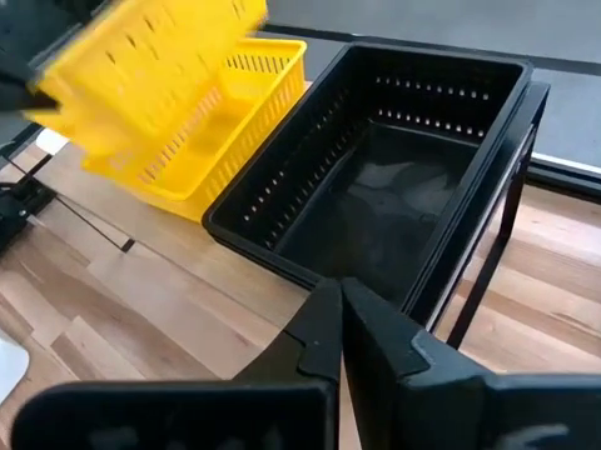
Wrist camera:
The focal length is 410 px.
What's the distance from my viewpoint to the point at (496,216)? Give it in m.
Its depth is about 0.382 m.
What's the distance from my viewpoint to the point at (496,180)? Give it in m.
Its depth is about 0.209 m.
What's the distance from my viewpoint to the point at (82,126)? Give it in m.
Its depth is about 0.255 m.
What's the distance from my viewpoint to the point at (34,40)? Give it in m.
Its depth is about 3.037 m.
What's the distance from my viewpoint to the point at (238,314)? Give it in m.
Its depth is about 0.423 m.
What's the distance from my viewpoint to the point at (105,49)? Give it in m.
Its depth is about 0.226 m.
